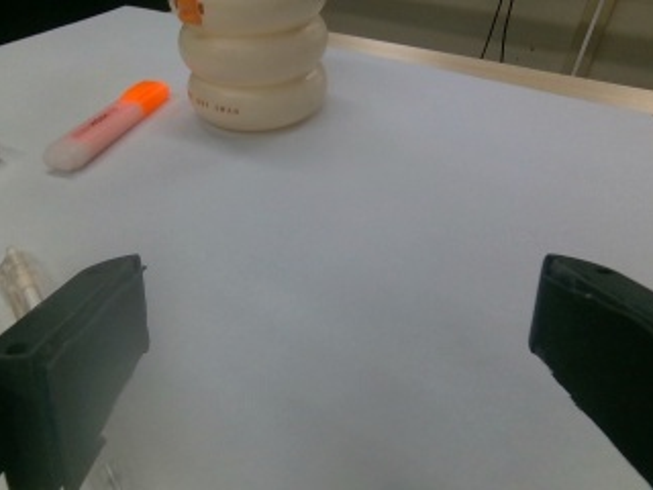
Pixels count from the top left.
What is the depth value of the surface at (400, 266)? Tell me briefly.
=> Maybe 212 mm.
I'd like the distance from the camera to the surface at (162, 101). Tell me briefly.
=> Looks like 340 mm.
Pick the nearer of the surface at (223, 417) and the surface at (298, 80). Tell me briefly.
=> That would be the surface at (223, 417).
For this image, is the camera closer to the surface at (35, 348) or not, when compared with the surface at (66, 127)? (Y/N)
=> Y
